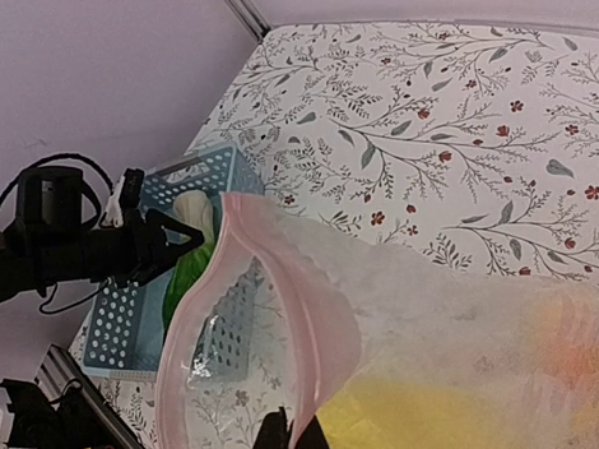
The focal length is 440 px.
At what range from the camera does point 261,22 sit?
81.3 cm

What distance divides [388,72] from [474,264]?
31.3cm

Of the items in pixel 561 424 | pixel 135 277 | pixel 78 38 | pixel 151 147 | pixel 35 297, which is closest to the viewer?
pixel 561 424

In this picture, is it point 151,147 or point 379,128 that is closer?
point 379,128

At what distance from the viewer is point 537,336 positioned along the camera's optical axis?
1.092 feet

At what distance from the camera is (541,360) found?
31.9 centimetres

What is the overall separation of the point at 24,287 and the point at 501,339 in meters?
0.461

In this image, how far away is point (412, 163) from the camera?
1.606 feet

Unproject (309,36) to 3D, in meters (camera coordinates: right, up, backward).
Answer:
(0.018, 0.330, -0.716)

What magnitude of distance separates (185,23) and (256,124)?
0.259m

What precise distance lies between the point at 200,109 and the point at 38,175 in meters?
0.449

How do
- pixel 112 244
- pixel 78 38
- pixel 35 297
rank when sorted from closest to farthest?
pixel 112 244 < pixel 78 38 < pixel 35 297

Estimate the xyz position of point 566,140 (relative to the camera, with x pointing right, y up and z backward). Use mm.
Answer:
(288, 87, -402)

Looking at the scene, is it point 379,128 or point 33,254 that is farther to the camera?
point 379,128

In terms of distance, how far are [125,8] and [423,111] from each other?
0.505m

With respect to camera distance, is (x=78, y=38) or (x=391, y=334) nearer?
(x=391, y=334)

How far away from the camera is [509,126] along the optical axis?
17.58 inches

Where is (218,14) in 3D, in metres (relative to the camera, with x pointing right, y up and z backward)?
(-0.155, 0.405, -0.764)

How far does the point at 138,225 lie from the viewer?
0.463 m

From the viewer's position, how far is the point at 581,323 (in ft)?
1.045

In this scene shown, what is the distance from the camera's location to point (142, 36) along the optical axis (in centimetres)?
65.9

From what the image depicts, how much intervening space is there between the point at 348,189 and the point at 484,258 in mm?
187

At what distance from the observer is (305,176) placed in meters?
0.561
